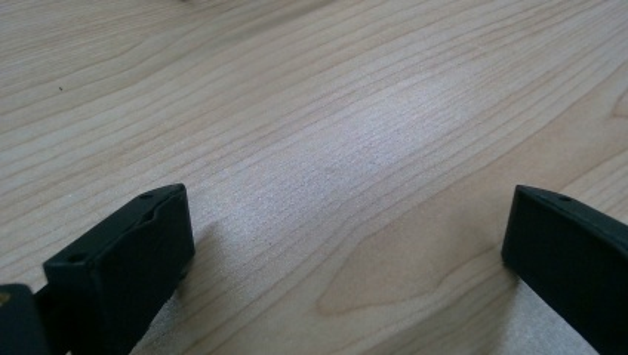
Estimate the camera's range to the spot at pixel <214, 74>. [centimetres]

12.8 cm

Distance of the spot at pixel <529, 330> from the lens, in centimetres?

8.7 cm

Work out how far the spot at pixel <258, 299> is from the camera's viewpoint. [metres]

0.091 m

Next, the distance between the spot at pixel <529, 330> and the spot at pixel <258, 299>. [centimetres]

7.5 cm

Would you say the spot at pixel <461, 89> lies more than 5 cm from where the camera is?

yes

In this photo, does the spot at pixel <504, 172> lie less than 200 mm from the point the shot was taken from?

yes

